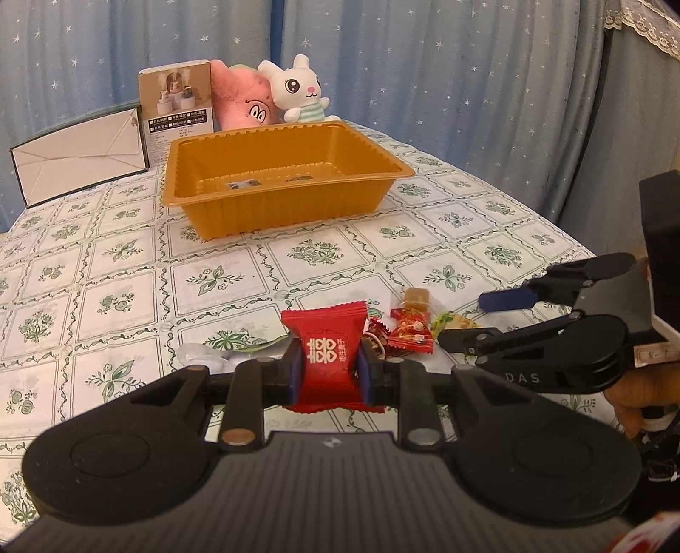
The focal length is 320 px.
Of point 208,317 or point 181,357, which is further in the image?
point 208,317

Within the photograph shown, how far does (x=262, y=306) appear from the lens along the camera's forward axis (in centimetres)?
25.6

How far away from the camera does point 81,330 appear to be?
0.211 metres

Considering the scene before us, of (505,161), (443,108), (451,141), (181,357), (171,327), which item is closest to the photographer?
(181,357)

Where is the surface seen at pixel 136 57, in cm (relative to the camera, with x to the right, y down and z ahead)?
(-53.0, -57.5, 59.3)

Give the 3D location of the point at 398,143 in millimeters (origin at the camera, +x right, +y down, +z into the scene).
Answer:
(140, -261, 617)

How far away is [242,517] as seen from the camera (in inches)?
1.50

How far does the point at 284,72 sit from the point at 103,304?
1.677 ft

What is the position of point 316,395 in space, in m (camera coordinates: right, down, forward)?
(-0.007, 0.056, 0.133)

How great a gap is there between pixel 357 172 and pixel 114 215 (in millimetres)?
345

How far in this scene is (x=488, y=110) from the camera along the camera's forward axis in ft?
3.023

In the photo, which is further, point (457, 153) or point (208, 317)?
point (457, 153)

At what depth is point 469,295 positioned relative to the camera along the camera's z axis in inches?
10.84

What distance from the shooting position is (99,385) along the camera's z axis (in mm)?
176

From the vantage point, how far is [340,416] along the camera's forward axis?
0.604 ft

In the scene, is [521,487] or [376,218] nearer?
[521,487]

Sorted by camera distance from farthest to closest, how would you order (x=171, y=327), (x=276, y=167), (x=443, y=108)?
(x=443, y=108) > (x=276, y=167) > (x=171, y=327)

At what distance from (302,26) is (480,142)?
748mm

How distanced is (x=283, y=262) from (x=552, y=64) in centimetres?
119.6

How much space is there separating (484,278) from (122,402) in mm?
315

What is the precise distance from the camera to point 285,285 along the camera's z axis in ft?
0.906

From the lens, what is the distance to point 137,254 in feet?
0.979

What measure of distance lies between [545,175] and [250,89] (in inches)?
43.13
